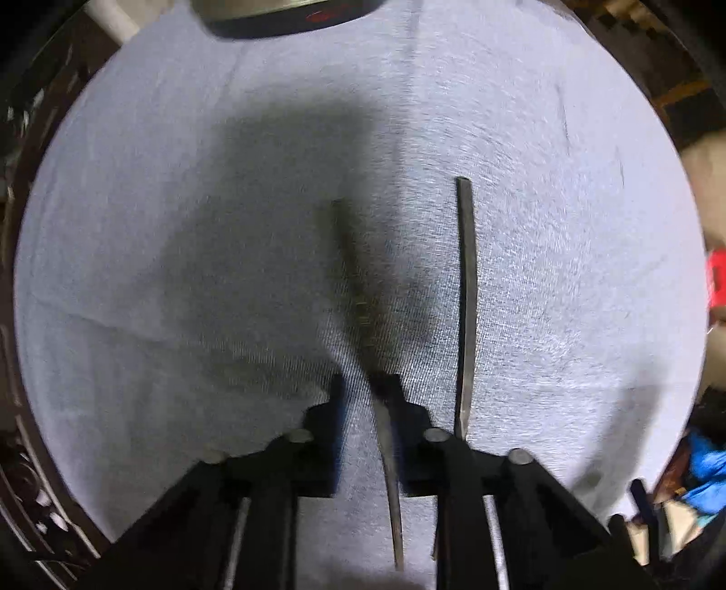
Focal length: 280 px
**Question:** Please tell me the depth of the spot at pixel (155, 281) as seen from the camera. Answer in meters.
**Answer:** 0.111 meters

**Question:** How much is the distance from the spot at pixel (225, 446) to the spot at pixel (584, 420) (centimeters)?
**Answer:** 21.0 centimeters

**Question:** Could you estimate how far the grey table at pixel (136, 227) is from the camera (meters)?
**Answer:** 0.108 meters

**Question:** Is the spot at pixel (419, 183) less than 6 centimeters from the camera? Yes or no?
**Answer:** no

